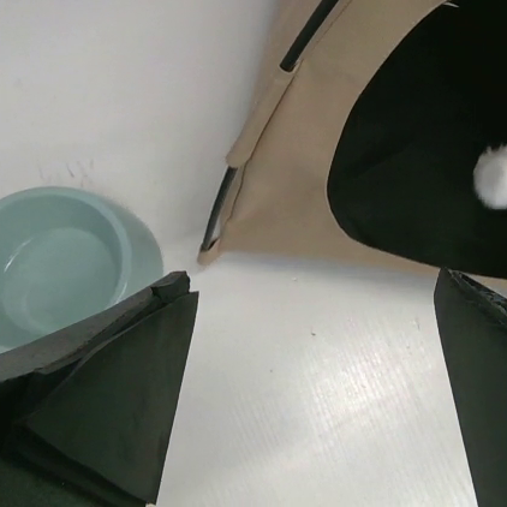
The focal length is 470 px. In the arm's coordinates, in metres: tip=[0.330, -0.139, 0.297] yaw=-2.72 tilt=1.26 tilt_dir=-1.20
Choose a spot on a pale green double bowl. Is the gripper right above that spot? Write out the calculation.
Pale green double bowl: at (49, 255)
Going straight down, the gripper lands at: (270, 360)
Error right in the image ≈ -0.194 m
Error up in the image ≈ 0.085 m
Image right, in the arm's axes = (cos(yaw), sin(yaw)) = (cos(-2.72), sin(-2.72)) = (-0.912, -0.409)
Image up, in the arm's axes = (-sin(yaw), cos(yaw)) = (0.409, -0.912)
Move = error right · image right + error up · image up = -0.194 · (-0.912, -0.409) + 0.085 · (0.409, -0.912) = (0.212, 0.002) m
Goal = tip + move = (0.330, -0.139) + (0.212, 0.002) = (0.542, -0.137) m
Distance to move = √(0.212² + 0.002²) = 0.212 m
Lined up (within 0.02 m)? 0.212 ≥ 0.02, so no
